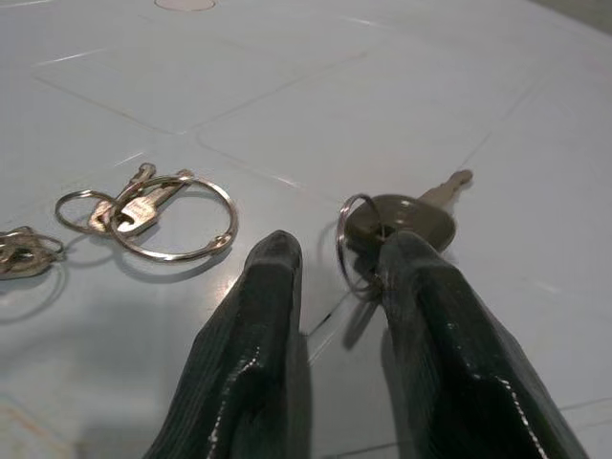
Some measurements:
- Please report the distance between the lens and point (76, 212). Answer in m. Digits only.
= 0.134
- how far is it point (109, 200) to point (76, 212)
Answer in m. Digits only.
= 0.012
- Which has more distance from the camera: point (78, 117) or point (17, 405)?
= point (78, 117)
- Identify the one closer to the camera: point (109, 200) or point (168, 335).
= point (168, 335)
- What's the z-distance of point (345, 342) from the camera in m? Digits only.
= 0.109
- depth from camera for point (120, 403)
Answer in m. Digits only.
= 0.092
